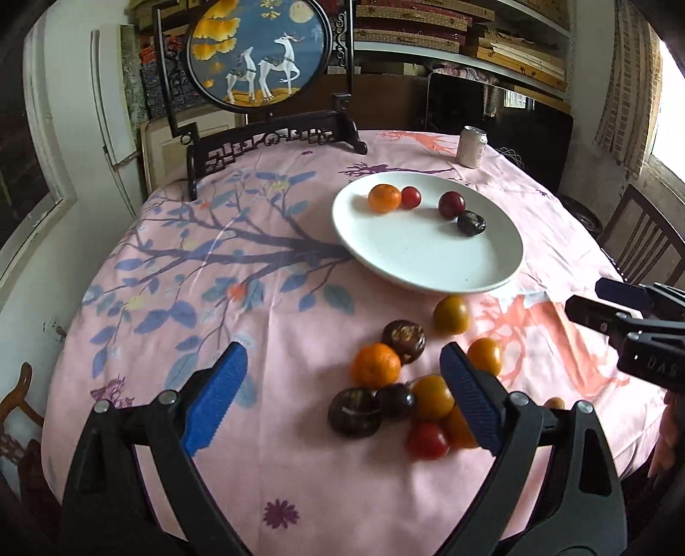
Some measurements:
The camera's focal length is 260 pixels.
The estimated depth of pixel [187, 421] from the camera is 6.0cm.
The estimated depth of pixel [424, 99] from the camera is 101.9cm.
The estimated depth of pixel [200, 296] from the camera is 26.9cm.
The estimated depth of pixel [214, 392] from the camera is 7.9cm.
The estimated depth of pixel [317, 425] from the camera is 17.9cm.
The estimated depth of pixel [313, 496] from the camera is 13.6cm.
